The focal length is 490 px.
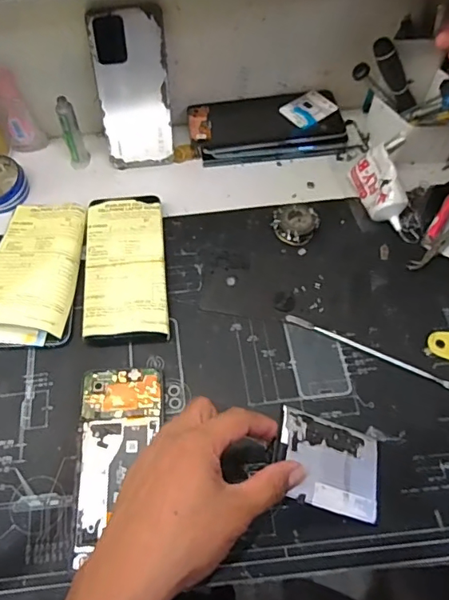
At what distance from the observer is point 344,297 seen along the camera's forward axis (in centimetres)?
47.9

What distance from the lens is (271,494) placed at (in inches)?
12.87

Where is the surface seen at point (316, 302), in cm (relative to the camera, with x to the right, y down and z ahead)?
(8.7, 0.2, 47.3)

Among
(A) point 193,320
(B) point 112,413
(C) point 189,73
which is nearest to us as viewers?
(B) point 112,413

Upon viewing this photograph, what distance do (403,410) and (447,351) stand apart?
7.0 centimetres

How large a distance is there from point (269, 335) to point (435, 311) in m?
0.157

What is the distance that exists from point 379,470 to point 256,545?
4.40 inches

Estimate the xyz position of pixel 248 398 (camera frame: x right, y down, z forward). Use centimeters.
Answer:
(2.0, 8.5, 43.0)

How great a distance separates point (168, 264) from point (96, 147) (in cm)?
18.8

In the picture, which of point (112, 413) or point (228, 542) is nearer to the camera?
point (228, 542)

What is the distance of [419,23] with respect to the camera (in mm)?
489

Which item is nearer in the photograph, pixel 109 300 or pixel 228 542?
pixel 228 542

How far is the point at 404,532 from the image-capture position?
15.24 inches

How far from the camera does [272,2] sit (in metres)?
0.468

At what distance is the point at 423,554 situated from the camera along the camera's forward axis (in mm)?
382

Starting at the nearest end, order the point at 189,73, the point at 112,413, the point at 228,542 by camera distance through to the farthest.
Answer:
the point at 228,542
the point at 112,413
the point at 189,73

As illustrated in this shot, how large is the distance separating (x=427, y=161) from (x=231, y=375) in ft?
1.123

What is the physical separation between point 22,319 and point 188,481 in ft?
0.726

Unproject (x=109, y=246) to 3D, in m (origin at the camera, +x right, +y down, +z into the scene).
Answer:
(-0.115, -0.053, 0.476)

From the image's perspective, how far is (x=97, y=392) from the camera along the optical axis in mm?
419

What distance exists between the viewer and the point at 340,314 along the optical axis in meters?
0.469

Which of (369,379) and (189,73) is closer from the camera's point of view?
(369,379)

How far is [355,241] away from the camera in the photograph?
1.668 ft
